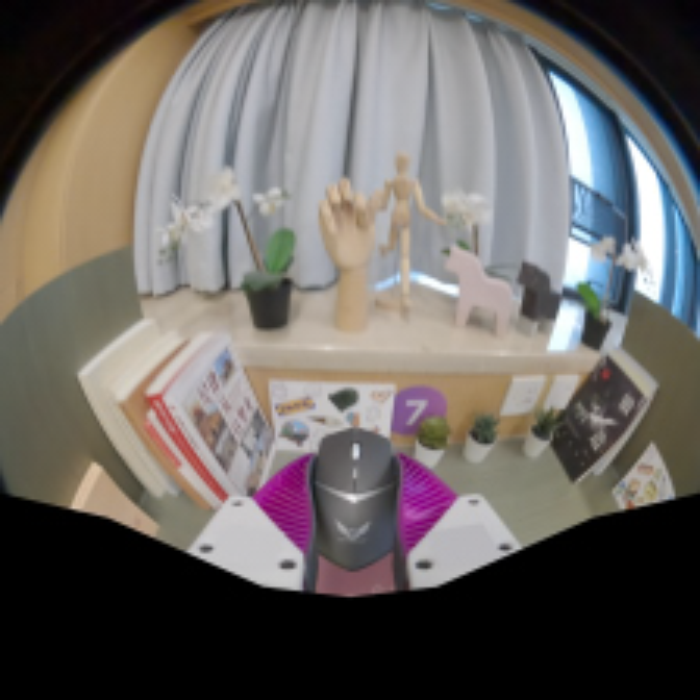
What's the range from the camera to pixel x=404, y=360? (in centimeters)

I'd estimate 43 cm.

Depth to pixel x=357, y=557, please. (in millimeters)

111 mm, roughly.

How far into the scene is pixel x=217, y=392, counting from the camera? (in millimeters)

346 mm.

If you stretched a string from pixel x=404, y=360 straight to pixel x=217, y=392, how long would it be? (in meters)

It's about 0.29 m.

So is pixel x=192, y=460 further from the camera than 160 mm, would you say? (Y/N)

Y

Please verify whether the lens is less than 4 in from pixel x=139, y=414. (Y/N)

N

